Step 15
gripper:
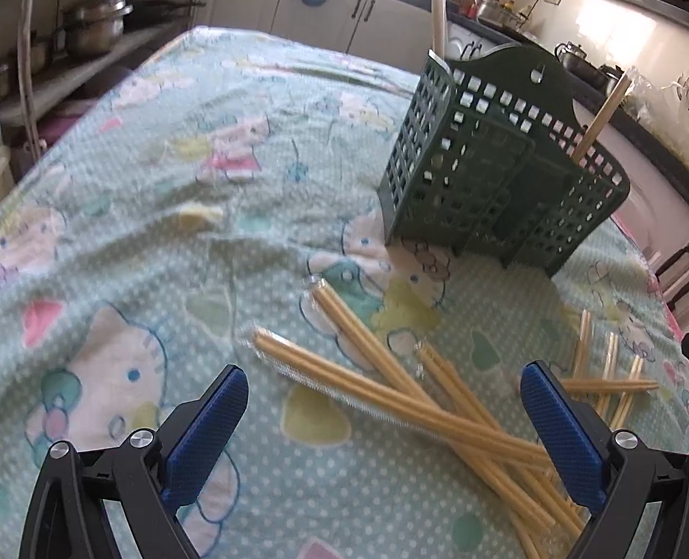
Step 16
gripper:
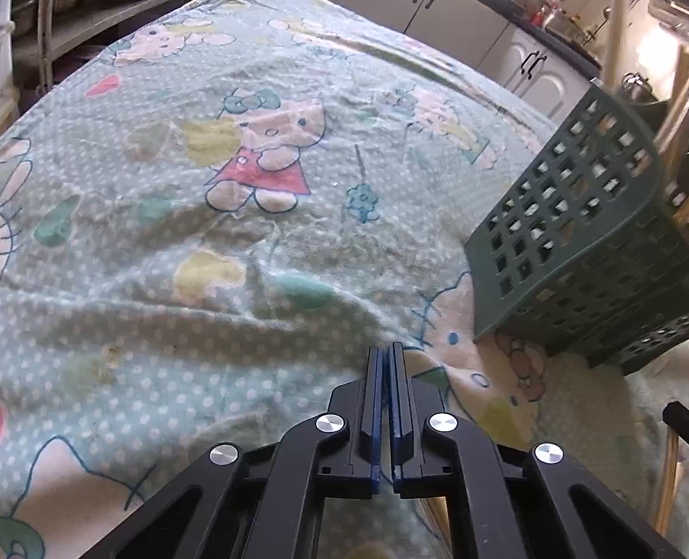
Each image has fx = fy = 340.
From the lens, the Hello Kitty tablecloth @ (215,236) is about 5.2 in away.
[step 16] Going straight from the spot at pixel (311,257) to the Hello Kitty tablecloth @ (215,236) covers 1.7 in.
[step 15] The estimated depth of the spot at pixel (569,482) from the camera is 2.5 in.
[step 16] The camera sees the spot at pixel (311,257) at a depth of 5.7 in.
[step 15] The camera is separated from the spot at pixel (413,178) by 7.7 in.
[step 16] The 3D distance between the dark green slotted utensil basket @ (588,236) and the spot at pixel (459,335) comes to 3.0 in.
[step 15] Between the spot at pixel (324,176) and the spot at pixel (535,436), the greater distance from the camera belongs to the spot at pixel (324,176).
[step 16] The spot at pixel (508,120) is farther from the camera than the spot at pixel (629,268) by 10.1 in.
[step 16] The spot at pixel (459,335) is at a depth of 5.9 in.
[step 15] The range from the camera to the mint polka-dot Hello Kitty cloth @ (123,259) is 6.5 in.
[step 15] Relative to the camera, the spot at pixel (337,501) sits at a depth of 4.8 in.
